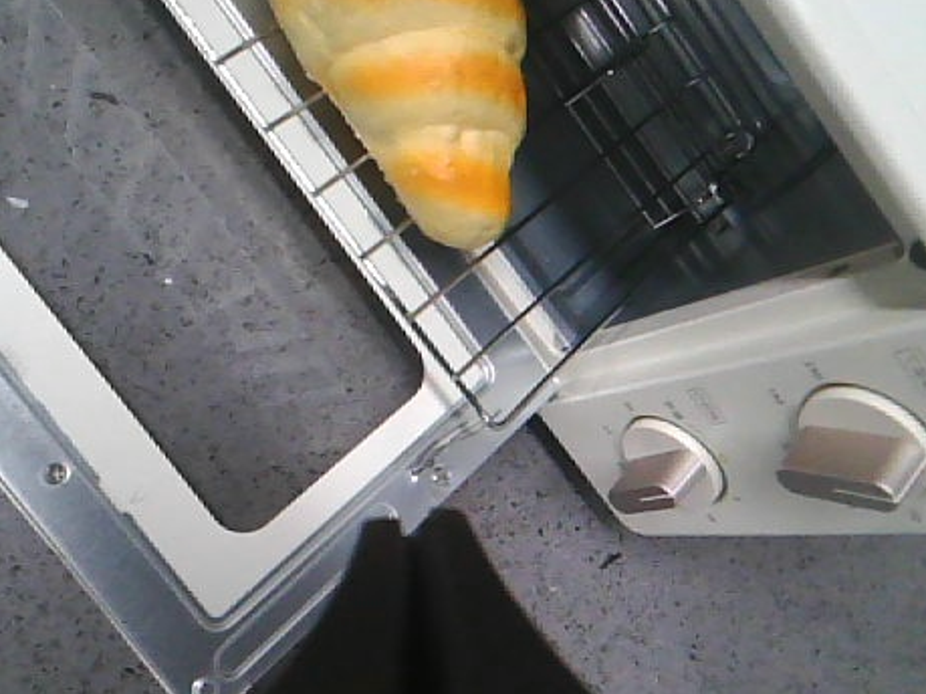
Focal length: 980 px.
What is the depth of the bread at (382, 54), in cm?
28.2
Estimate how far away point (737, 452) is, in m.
0.30
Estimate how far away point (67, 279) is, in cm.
31.9
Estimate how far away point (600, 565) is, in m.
0.40
